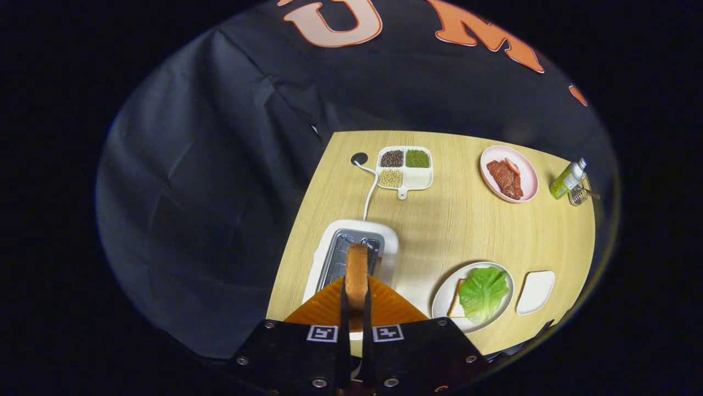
**Question:** What is the depth separation between the white toaster seen at 386,236 and the spot at 213,164, the farther of the two?
[a] 28.6 cm [b] 16.9 cm
**Answer:** a

**Question:** How far away from the viewer does the round white plate seen at 446,297 sit?
[a] 30.8 cm [b] 16.8 cm
**Answer:** a

**Question:** Estimate the camera's range to the spot at 362,80.
[a] 54.3 cm [b] 113.2 cm [c] 26.0 cm
**Answer:** a

